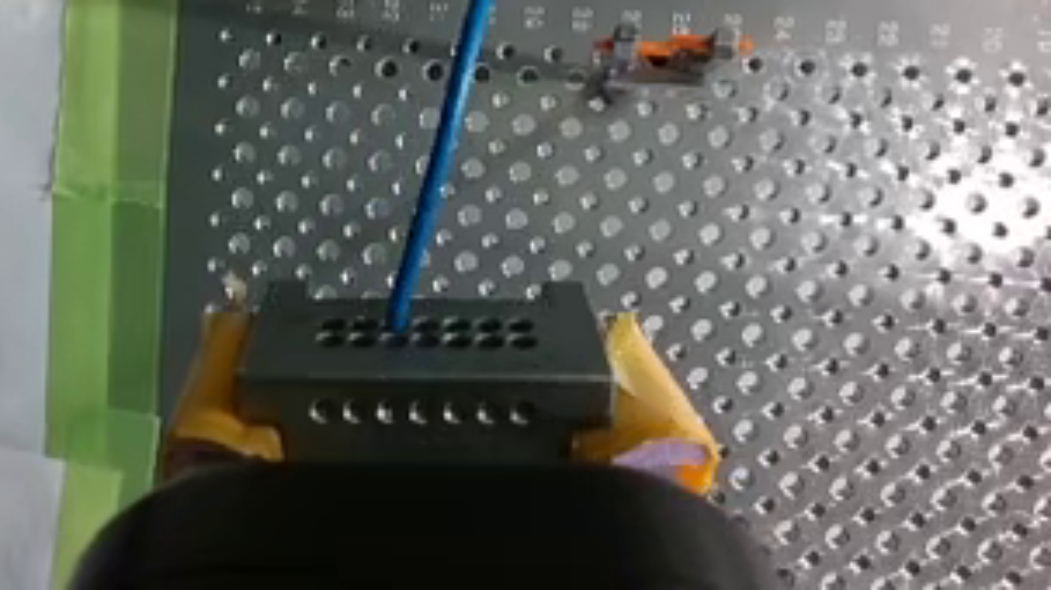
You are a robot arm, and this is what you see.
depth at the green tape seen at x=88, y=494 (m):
0.471
